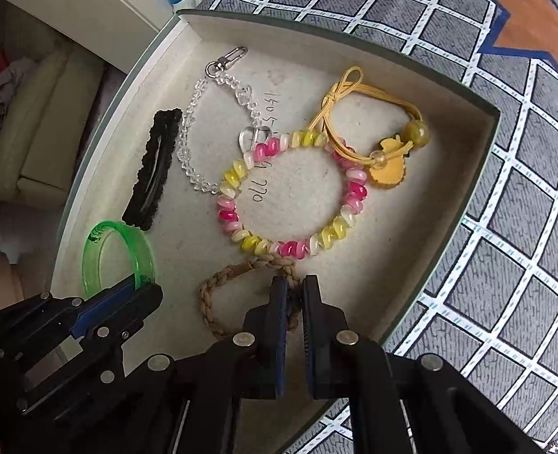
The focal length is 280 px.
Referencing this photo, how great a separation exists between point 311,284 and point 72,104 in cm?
124.5

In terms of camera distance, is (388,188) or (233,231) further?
(233,231)

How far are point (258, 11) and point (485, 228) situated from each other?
0.213 meters

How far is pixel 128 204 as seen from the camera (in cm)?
18.2

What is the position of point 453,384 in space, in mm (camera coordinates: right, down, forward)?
(45, 42, 53)

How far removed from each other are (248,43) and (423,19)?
11.7 cm

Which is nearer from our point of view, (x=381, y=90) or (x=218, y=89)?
(x=381, y=90)

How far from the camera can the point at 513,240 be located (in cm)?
10.2

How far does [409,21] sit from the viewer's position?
0.124 m

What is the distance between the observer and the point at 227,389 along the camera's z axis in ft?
0.192

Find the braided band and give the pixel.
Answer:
(228, 275)

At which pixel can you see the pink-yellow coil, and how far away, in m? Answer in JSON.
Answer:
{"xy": [295, 197], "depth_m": 0.136}

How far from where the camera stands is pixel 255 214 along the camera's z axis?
0.143 metres

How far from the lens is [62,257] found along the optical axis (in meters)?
0.178

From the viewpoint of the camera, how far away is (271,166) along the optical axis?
0.142 m

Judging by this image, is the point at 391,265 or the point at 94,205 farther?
the point at 94,205

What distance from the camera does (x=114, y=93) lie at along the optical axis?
1064 mm

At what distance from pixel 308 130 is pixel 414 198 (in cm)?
6.2

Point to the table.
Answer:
[546,201]

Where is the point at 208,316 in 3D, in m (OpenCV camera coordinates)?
(-0.040, 0.051, 0.146)
